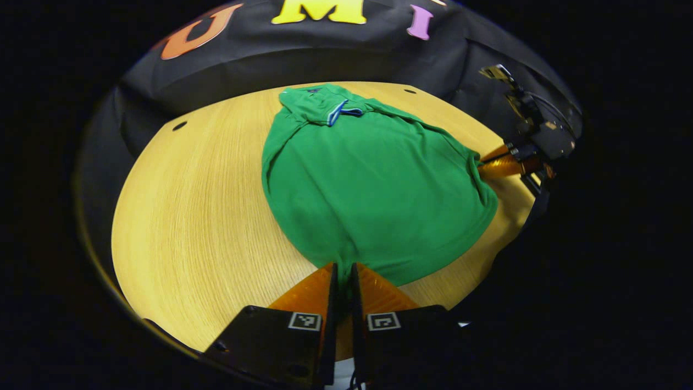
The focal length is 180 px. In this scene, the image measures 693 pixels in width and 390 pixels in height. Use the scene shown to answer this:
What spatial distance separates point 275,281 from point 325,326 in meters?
0.069

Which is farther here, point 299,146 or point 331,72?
point 331,72

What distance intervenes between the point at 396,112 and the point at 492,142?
0.910 ft

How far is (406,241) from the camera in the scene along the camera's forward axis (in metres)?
0.142

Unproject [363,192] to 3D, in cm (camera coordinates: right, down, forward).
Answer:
(1.7, -0.3, 17.2)

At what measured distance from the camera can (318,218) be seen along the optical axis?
0.496ft

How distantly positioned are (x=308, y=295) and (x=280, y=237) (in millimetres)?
65

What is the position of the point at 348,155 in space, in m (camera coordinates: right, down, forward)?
(0.002, -0.054, 0.206)

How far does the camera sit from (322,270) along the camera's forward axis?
11.9cm

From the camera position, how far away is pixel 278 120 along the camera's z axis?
0.263m

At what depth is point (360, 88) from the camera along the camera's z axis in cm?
47.2

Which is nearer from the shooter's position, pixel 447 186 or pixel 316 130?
pixel 447 186

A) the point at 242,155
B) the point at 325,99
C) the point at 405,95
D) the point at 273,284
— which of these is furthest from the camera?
the point at 405,95

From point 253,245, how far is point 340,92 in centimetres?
42.2

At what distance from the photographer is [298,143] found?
21.8 cm

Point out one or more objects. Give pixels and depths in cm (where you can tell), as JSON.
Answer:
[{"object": "round wooden table", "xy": [193, 210]}, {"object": "black booth wall", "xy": [304, 50]}, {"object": "green shirt", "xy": [369, 182], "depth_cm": 18.1}]

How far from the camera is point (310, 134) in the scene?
0.234m

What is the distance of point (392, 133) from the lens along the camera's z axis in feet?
0.815
